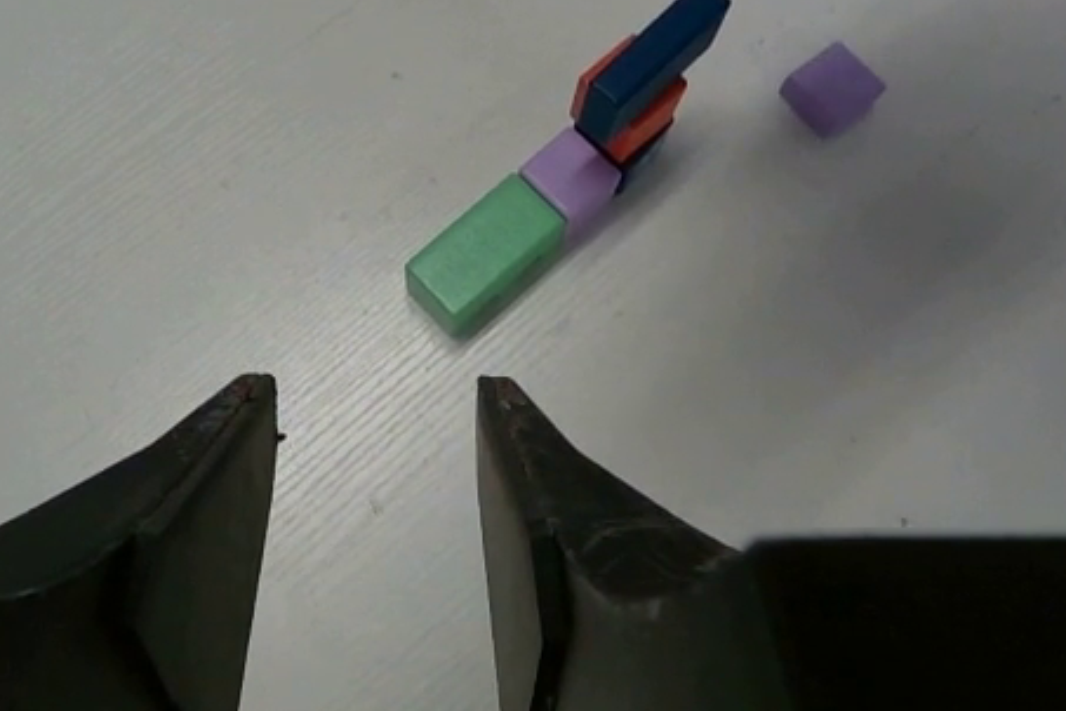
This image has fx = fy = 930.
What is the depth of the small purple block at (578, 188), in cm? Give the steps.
Actual span ~ 3.4 cm
Endpoints: (541, 151), (601, 211)
Span in pixels = sqrt((601 - 541)**2 + (211 - 151)**2) = 85 px
Distance = focal length * actual span / span in pixels = 930 * 3.4 / 85 = 37.2 cm
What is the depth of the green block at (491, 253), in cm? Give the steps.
Actual span ~ 6.2 cm
Endpoints: (426, 309), (548, 205)
Span in pixels = sqrt((548 - 426)**2 + (309 - 205)**2) = 160 px
Distance = focal length * actual span / span in pixels = 930 * 6.2 / 160 = 36.0 cm
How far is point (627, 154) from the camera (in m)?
0.36
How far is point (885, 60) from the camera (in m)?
0.41
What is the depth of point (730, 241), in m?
0.39
